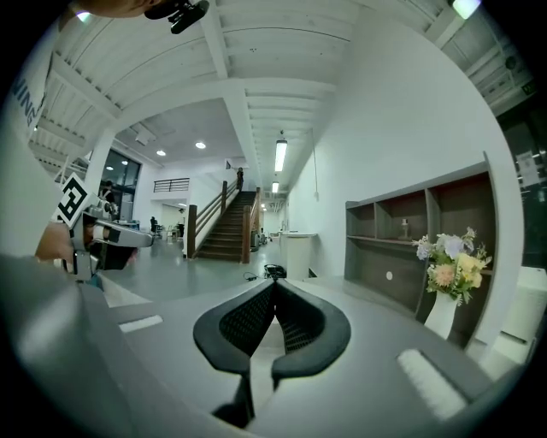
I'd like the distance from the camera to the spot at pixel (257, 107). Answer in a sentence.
From where the picture was taken, the spot at pixel (257, 107) is about 160.7 cm away.
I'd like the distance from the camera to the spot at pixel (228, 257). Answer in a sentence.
From where the picture was taken, the spot at pixel (228, 257) is about 282.6 cm away.
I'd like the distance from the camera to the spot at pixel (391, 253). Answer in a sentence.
From where the picture was taken, the spot at pixel (391, 253) is about 58.8 cm away.
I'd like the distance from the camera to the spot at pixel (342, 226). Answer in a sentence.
From where the picture was taken, the spot at pixel (342, 226) is about 120.3 cm away.
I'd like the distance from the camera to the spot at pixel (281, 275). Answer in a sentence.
From where the picture was taken, the spot at pixel (281, 275) is about 180.3 cm away.
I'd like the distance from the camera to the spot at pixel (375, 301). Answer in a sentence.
From where the picture was taken, the spot at pixel (375, 301) is about 51.3 cm away.
